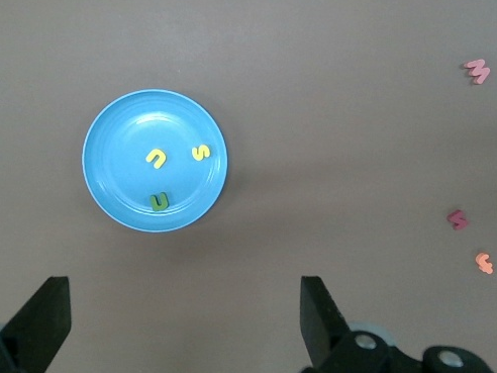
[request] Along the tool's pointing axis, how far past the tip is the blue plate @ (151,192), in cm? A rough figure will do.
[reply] 39
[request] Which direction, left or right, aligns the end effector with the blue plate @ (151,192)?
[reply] left
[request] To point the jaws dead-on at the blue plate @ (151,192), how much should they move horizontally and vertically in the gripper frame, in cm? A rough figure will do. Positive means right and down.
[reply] [-8, 5]
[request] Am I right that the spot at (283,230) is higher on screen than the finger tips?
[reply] yes
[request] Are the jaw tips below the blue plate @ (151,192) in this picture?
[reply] yes
